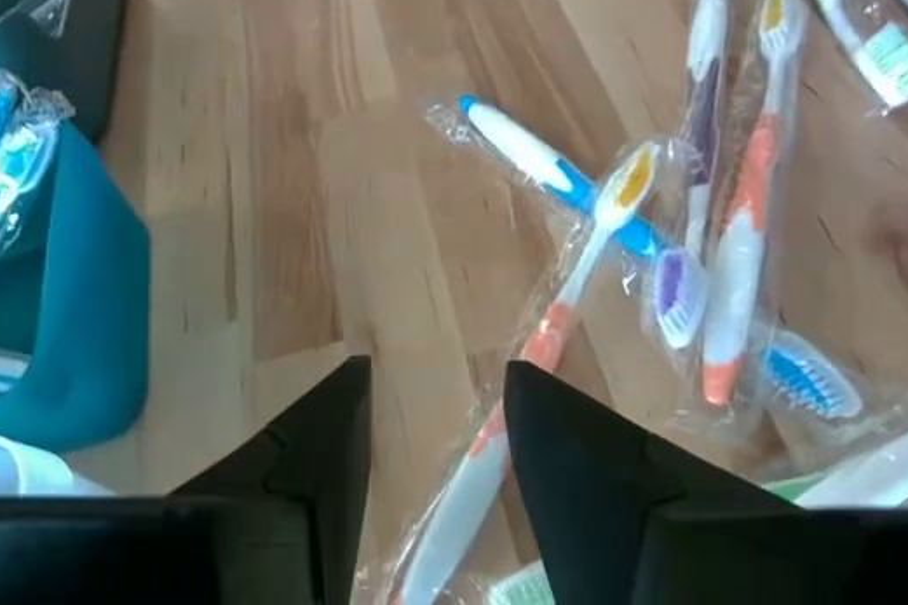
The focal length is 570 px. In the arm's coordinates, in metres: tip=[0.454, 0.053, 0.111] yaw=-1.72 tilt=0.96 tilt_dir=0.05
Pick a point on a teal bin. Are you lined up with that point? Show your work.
Teal bin: at (58, 307)
Where the gripper would land if lowered vertically: (495, 504)
Gap right in the picture ≈ -0.128 m
Gap up in the picture ≈ 0.054 m
Picture right, in the arm's axes = (cos(yaw), sin(yaw)) = (cos(-1.72), sin(-1.72)) = (-0.149, -0.989)
Picture up, in the arm's axes = (-sin(yaw), cos(yaw)) = (0.989, -0.149)
Move = gap right · picture right + gap up · picture up = -0.128 · (-0.149, -0.989) + 0.054 · (0.989, -0.149) = (0.072, 0.119) m
New position = tip + move = (0.454, 0.053) + (0.072, 0.119) = (0.526, 0.172) m
Distance to move = √(0.072² + 0.119²) = 0.139 m
Lined up (within 0.02 m)? 0.139 ≥ 0.02, so no
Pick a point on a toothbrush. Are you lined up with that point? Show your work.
Toothbrush: at (739, 257)
Where the gripper would land if lowered vertically: (495, 504)
Gap right in the picture ≈ 0.091 m
Gap up in the picture ≈ 0.070 m
Picture right, in the arm's axes = (cos(yaw), sin(yaw)) = (cos(-1.72), sin(-1.72)) = (-0.149, -0.989)
Picture up, in the arm's axes = (-sin(yaw), cos(yaw)) = (0.989, -0.149)
Move = gap right · picture right + gap up · picture up = 0.091 · (-0.149, -0.989) + 0.070 · (0.989, -0.149) = (0.056, -0.100) m
New position = tip + move = (0.454, 0.053) + (0.056, -0.100) = (0.510, -0.047) m
Distance to move = √(0.056² + (-0.100)²) = 0.115 m
Lined up (within 0.02 m)? 0.115 ≥ 0.02, so no
